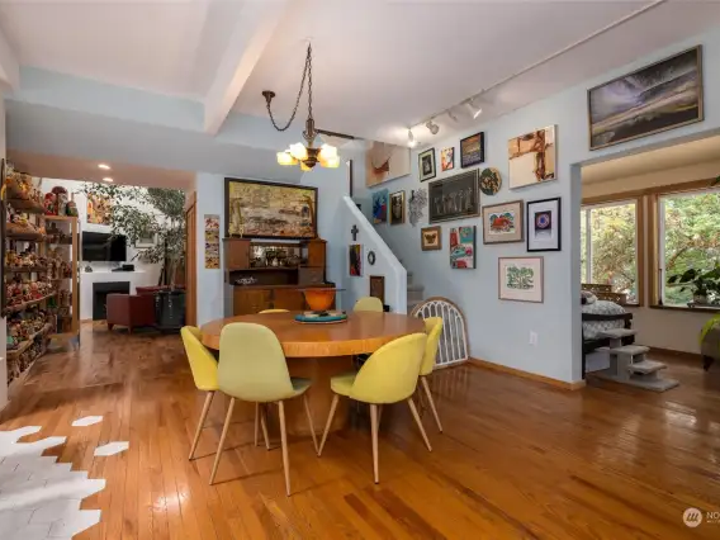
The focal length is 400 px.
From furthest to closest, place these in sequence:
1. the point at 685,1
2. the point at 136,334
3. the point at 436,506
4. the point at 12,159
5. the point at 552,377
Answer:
the point at 136,334 → the point at 12,159 → the point at 552,377 → the point at 685,1 → the point at 436,506

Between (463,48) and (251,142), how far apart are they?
2.65 m

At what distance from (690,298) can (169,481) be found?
6.18 m

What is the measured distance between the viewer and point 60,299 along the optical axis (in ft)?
19.4

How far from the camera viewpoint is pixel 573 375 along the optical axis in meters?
3.78

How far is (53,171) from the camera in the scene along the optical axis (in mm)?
5398

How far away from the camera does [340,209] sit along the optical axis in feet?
20.8

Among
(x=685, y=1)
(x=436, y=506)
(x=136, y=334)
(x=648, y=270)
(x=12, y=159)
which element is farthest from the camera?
(x=136, y=334)

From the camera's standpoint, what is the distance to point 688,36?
9.68 ft

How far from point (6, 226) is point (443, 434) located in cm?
392

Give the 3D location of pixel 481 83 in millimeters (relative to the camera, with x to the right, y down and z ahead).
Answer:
(1144, -1764, 3785)

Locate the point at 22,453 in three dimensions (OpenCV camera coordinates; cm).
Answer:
(-208, 113, 255)

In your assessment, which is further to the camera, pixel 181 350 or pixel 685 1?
pixel 181 350

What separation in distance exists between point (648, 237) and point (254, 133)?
5.47m

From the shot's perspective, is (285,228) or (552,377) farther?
(285,228)

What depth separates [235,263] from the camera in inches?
213

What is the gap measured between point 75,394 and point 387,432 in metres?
2.93

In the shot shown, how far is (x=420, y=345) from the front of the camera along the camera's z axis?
2206mm

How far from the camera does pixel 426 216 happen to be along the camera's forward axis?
550cm

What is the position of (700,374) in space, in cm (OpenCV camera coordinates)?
(363, 111, 421)

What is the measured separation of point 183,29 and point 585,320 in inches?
183

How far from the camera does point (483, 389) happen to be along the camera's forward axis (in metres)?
3.77
